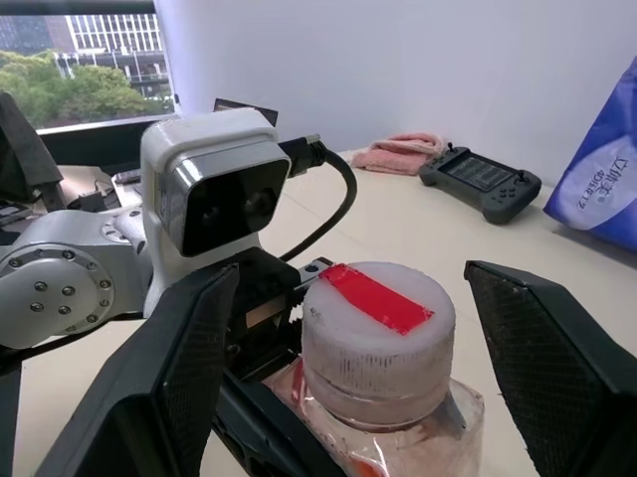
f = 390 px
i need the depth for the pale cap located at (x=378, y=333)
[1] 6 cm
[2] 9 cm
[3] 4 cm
2
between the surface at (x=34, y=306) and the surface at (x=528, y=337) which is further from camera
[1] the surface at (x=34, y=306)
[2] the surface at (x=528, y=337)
1
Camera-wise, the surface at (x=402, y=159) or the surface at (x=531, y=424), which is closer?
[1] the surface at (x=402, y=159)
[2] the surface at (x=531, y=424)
2
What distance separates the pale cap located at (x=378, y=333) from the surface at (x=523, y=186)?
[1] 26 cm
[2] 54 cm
2
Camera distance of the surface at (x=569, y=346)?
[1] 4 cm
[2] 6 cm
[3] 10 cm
2
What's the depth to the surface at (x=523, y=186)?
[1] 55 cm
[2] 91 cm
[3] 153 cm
1
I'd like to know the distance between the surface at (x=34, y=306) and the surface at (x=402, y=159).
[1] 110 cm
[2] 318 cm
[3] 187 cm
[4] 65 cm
4
